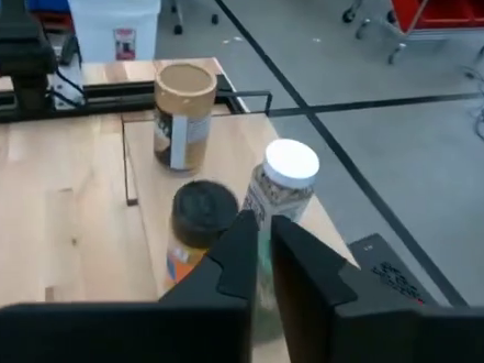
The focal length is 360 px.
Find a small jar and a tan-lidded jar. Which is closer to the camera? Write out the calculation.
Small jar: pixel (205, 207), depth ≈ 23.4 cm
Tan-lidded jar: pixel (183, 86), depth ≈ 33.4 cm
Compare the depths: 23.4 < 33.4
Answer: small jar
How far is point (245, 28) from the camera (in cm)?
286.0
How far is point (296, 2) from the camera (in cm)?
343.6
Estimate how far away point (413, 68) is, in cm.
283.5
